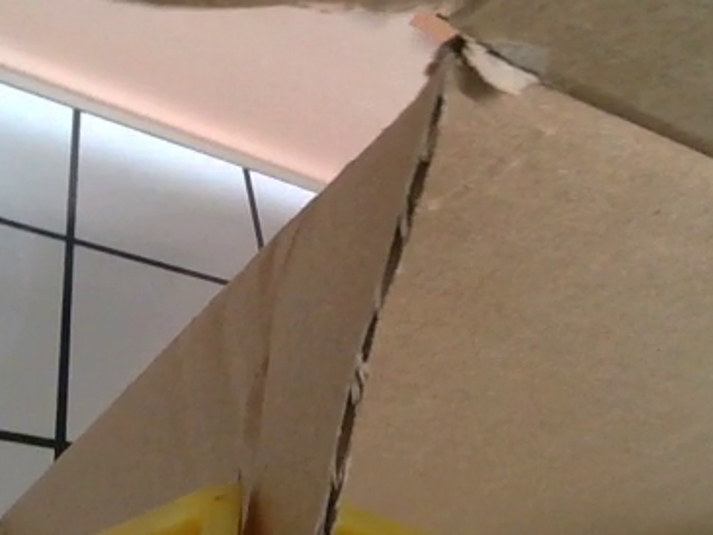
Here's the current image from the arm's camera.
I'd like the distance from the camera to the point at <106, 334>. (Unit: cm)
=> Depth: 29.4 cm.
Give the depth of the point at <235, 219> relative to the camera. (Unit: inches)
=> Maybe 15.6 in.
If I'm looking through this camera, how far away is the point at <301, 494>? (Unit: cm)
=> Somewhere near 7.5 cm.
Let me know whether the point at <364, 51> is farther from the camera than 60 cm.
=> no
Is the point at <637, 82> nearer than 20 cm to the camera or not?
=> yes
